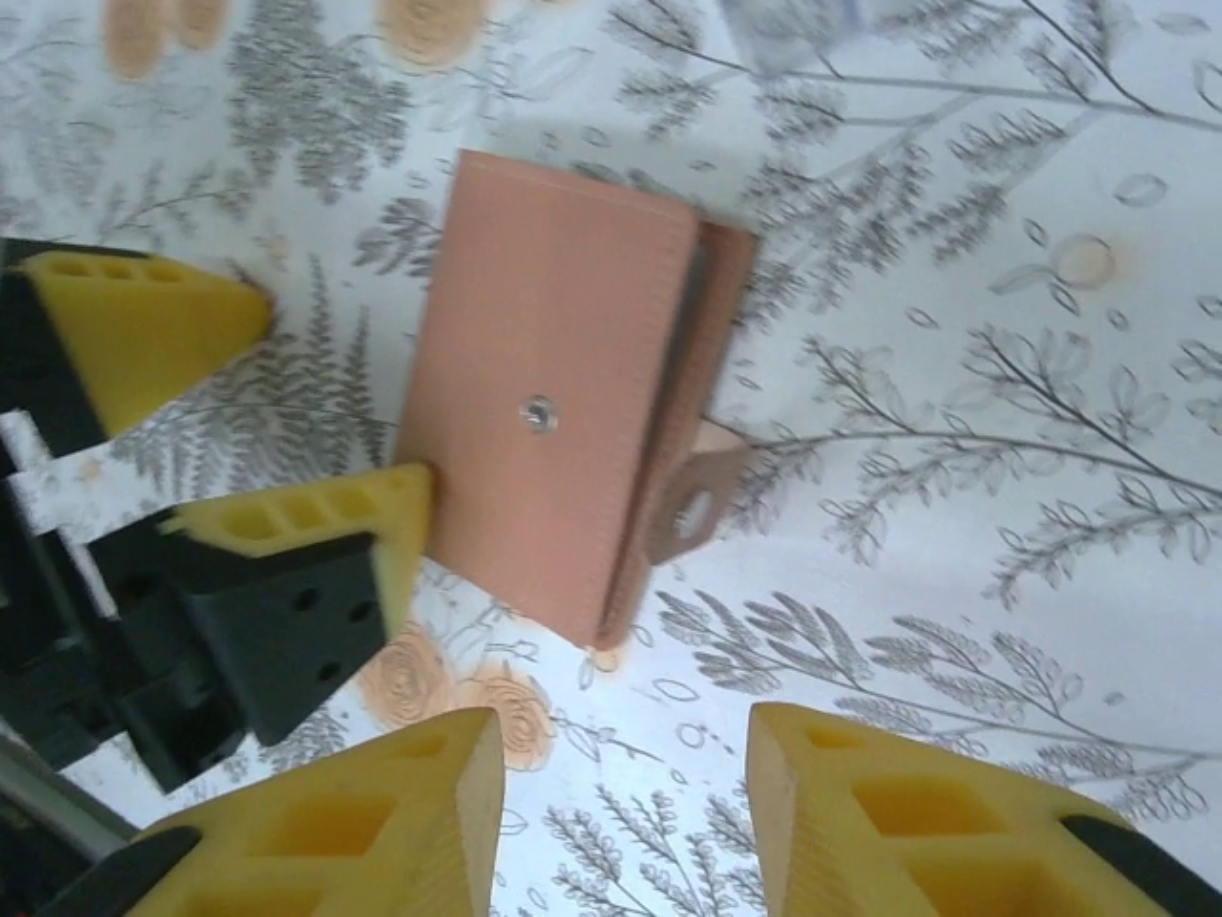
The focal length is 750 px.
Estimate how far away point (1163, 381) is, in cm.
12.6
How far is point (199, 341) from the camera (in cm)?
23.1
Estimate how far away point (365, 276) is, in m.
0.219
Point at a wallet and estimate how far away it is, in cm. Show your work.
Location: (583, 295)
Endpoints: (534, 617), (628, 190)
Size in the image = sqrt((628 - 534)^2 + (617 - 190)^2) = 437 px
Physical size ≈ 10.1 cm
Depth = focal length * physical size / size in the image = 750 * 10.1 / 437 = 17.3 cm
